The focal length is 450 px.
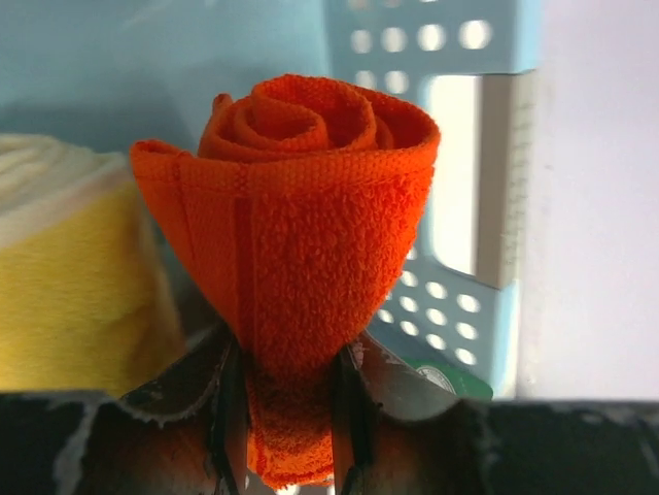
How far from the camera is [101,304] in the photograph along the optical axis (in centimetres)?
10.9

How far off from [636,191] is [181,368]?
307mm

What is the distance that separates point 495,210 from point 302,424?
4.33 inches

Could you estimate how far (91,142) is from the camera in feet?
0.459

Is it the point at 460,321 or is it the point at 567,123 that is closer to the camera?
the point at 460,321

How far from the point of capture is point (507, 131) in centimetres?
15.6

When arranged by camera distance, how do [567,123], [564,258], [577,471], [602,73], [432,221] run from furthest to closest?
[564,258] > [567,123] > [602,73] > [432,221] > [577,471]

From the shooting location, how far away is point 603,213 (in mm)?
313

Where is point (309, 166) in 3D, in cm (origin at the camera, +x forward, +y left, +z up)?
(8.0, 0.4, 1.4)

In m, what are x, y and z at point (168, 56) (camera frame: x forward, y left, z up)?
(0.147, 0.055, 0.065)

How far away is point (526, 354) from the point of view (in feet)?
1.436

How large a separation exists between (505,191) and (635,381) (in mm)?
287

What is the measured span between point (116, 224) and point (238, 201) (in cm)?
4.5

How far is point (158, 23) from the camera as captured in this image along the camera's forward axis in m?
0.141

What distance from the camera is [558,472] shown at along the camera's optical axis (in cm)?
3.1

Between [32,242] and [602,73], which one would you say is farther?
[602,73]

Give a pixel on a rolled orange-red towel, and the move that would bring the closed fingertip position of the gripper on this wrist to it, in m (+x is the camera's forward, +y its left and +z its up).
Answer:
(307, 205), offset (-0.066, -0.009, 0.027)

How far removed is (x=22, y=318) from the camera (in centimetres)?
9.9
